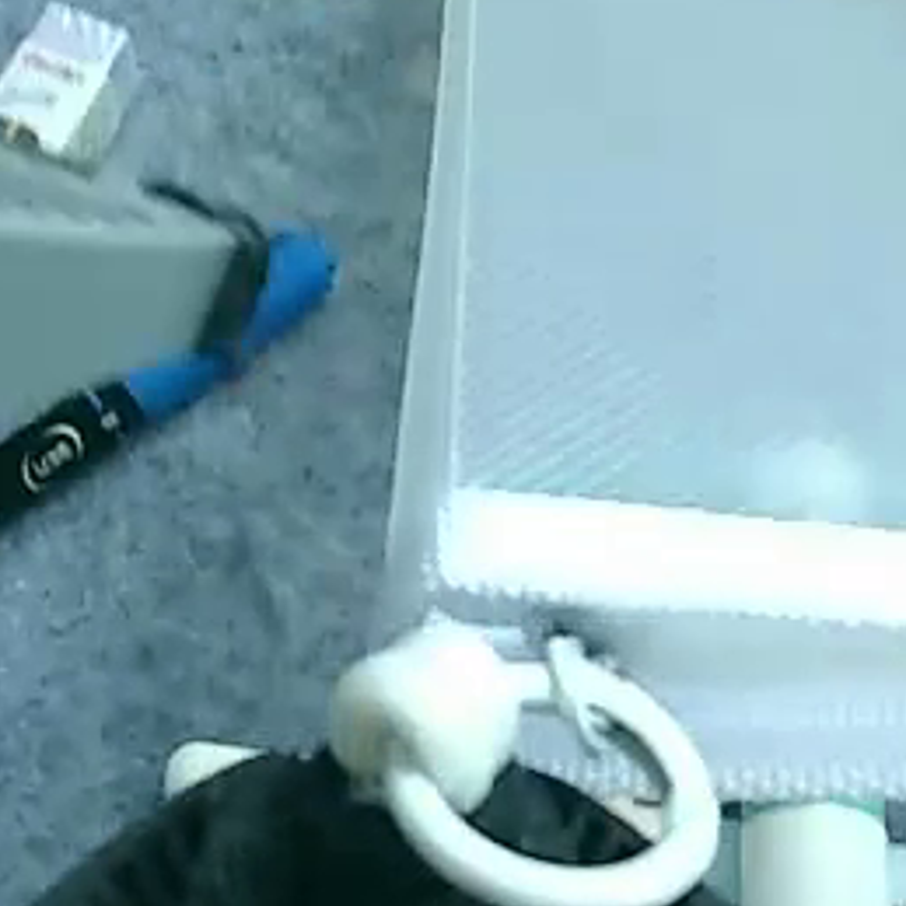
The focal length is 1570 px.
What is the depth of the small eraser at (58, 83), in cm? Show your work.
True span ≈ 1.9 cm
Edge pixels: (10, 64), (123, 109)
Span in pixels = √((123 − 10)² + (109 − 64)²) = 122 px
Distance = focal length × true span / span in pixels = 1570 × 1.9 / 122 = 24.5 cm
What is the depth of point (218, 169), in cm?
27.1
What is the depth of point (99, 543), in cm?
24.7
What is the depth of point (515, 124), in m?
0.261
